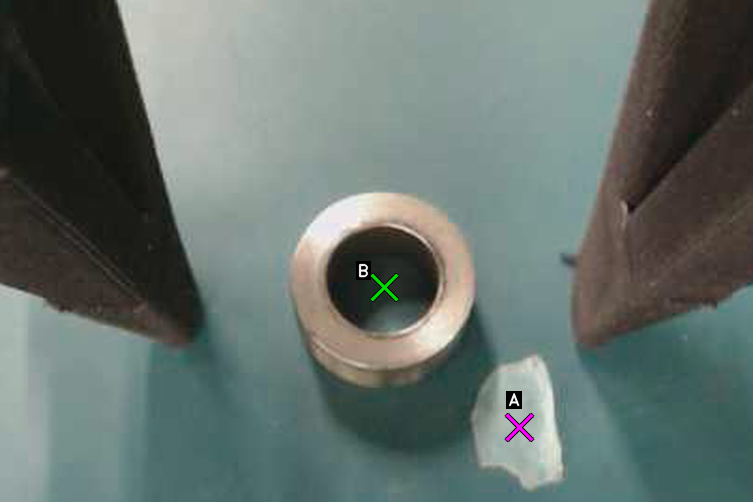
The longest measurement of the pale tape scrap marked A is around 18 mm.
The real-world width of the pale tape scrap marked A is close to 12 mm.
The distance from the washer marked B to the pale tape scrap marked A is 28 mm.
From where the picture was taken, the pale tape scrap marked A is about 168 mm away.
